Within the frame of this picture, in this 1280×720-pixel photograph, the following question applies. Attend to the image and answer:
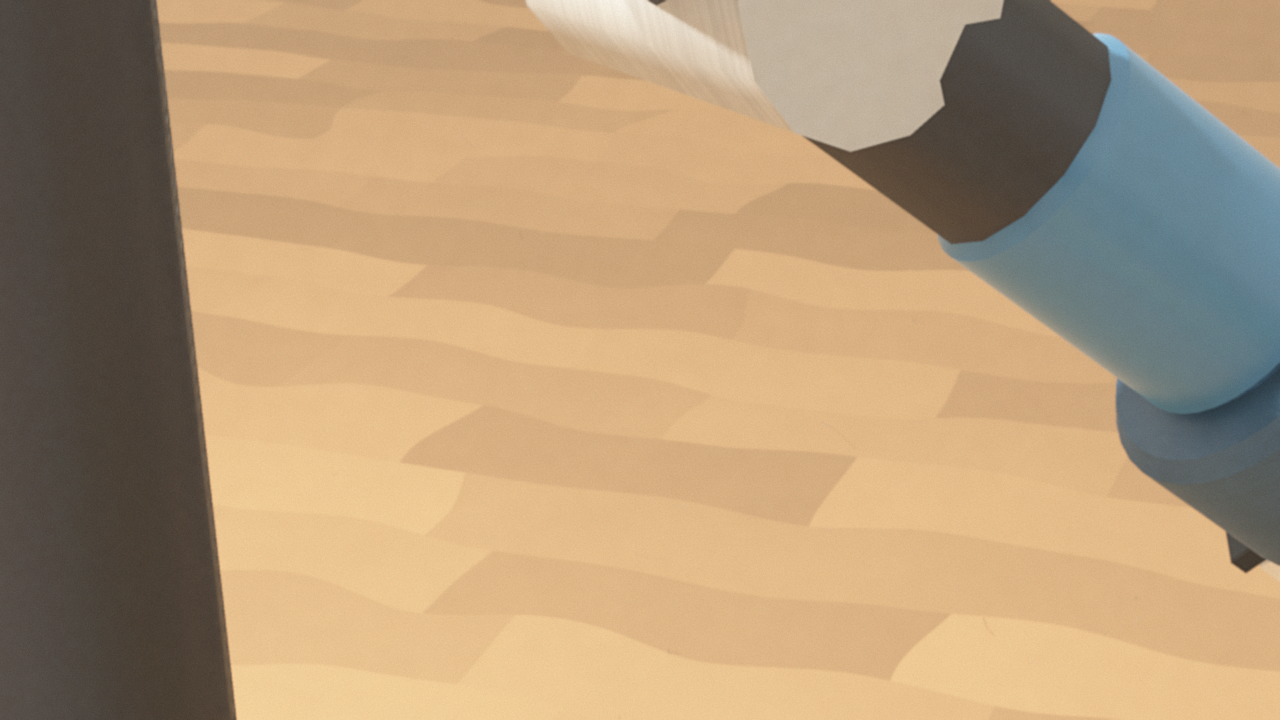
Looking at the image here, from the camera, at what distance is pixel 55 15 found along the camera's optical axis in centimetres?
23.8

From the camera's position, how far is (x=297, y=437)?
0.97 meters

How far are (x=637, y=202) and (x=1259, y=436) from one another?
30.97 inches

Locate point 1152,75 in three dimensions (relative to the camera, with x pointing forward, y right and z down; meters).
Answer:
(0.462, 0.102, -0.056)

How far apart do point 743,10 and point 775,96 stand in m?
0.02

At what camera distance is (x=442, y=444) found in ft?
3.16

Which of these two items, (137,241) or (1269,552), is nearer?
(137,241)

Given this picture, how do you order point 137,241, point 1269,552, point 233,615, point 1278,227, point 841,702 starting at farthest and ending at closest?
point 233,615
point 841,702
point 1269,552
point 1278,227
point 137,241

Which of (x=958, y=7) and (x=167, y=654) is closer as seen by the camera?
(x=167, y=654)

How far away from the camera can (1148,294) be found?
1.513ft

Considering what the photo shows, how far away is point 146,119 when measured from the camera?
0.831 feet

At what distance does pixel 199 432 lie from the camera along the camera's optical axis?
27.5 cm

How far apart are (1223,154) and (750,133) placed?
891 mm

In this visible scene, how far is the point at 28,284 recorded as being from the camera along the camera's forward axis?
0.24 m

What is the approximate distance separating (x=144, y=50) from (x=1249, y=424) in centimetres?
28.8

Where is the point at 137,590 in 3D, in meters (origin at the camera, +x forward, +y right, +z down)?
(0.264, -0.057, 0.026)

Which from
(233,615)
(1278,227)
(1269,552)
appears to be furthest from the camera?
(233,615)

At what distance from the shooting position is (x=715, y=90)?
0.43 meters

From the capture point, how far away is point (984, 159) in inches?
17.56

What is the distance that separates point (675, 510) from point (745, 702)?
0.14m

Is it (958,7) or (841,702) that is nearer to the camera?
(958,7)

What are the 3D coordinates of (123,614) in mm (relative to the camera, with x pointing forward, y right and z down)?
(264, -58, 29)

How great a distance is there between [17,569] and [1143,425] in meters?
0.31
